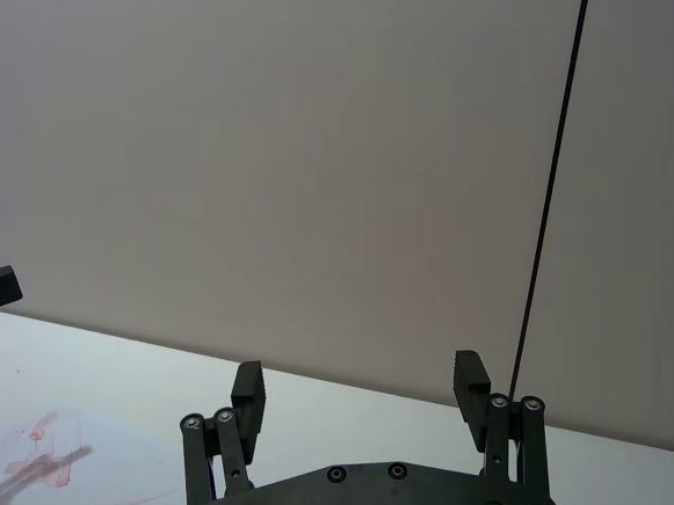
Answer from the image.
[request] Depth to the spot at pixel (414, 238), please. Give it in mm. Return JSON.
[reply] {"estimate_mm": 401}
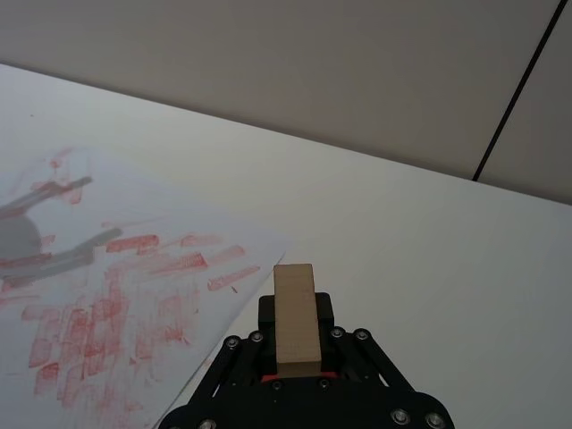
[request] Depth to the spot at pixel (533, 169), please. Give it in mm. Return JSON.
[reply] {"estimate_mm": 322}
